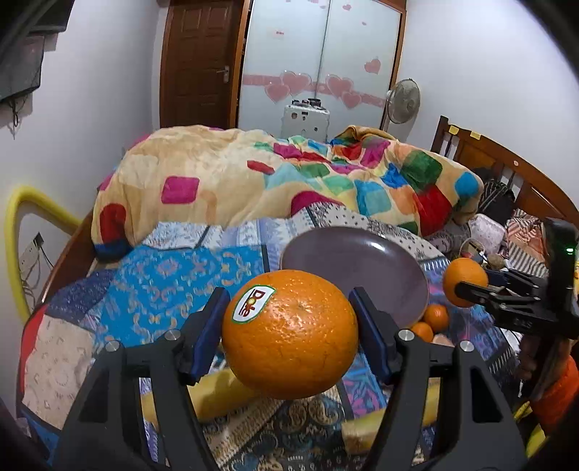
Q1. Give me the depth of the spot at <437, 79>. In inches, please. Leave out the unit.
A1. 46.8

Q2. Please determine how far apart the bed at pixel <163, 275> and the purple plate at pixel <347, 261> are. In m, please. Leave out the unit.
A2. 0.244

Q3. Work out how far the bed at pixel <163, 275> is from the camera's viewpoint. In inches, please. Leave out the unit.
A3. 9.5

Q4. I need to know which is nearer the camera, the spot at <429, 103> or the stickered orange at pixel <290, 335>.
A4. stickered orange at pixel <290, 335>

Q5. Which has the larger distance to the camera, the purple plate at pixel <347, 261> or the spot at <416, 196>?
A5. spot at <416, 196>

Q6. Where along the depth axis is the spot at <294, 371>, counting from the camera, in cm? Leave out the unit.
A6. 7.1

